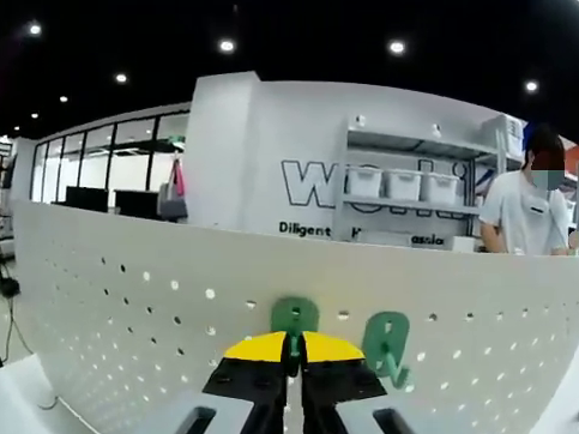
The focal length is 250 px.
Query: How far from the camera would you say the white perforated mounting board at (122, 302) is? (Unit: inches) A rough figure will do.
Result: 6 in
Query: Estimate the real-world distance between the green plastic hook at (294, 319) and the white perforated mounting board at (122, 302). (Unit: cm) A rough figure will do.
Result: 13 cm
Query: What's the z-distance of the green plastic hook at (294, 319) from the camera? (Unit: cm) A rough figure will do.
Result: 13 cm
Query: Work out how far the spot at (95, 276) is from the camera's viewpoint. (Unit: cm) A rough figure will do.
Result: 16 cm
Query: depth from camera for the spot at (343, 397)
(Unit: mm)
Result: 64 mm
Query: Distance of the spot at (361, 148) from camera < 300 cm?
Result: Yes
